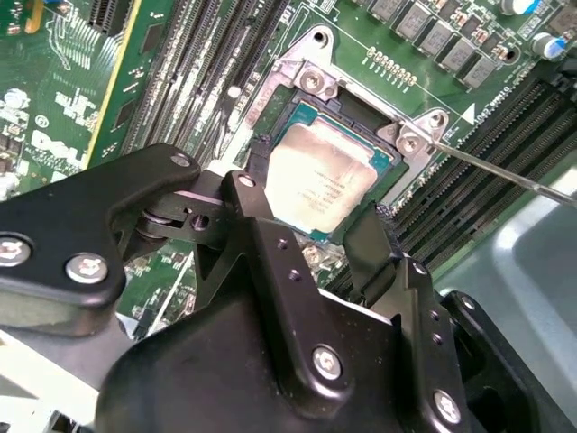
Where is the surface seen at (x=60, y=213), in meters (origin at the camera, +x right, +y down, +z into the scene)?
(-0.043, 0.000, 0.067)

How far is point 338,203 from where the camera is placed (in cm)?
15.6

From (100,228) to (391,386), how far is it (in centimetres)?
6.6

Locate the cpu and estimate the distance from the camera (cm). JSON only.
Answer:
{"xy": [321, 175], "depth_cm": 14.9}

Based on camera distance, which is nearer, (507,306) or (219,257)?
(219,257)

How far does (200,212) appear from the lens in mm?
99

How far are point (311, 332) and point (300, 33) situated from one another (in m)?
0.105

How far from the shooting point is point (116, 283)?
6.1 centimetres

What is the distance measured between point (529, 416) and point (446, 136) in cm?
10.3

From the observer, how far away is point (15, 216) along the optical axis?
0.201 ft

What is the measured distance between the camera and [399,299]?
102 mm

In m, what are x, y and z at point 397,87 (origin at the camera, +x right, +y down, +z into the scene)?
(0.042, -0.048, 0.136)

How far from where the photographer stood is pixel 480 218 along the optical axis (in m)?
0.166

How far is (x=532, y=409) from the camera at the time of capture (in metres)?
0.081

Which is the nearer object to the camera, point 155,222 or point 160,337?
point 160,337

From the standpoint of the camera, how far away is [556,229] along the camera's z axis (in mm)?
149

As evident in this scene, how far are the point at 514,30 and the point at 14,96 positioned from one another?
191 mm

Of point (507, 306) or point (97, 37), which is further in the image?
point (507, 306)
